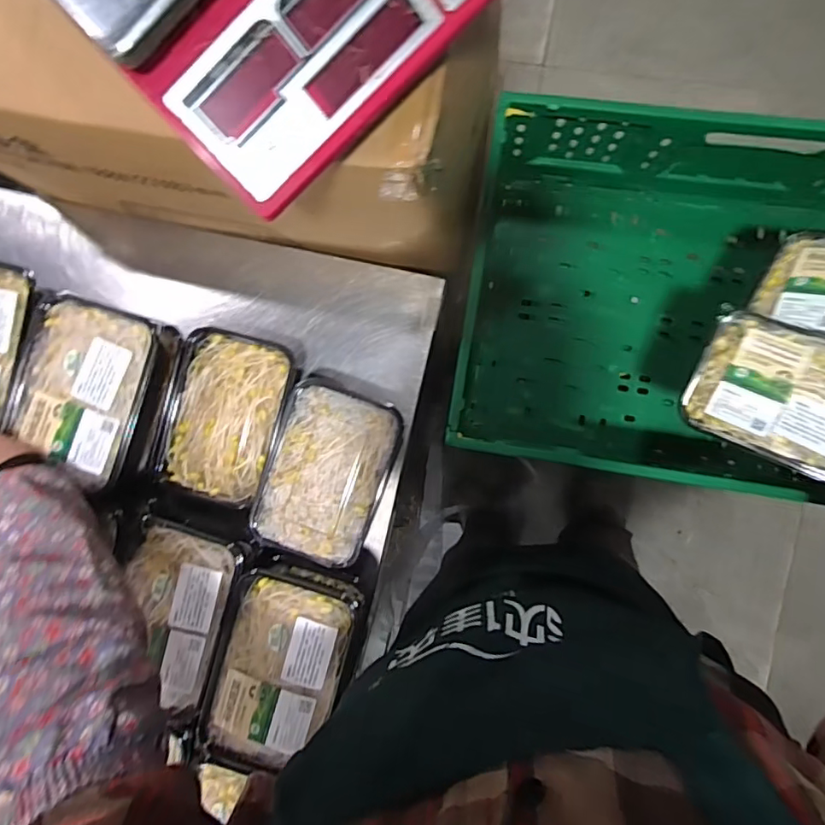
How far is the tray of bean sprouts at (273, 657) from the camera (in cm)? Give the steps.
Edges: (307, 576), (256, 766)
True size ≈ 19.3 cm
Size in pixels = √((307 − 256)² + (766 − 576)²) = 197 px
Focal length ≈ 550 px
Depth = focal length × true size / size in pixels = 550 × 19.3 / 197 = 53.9 cm
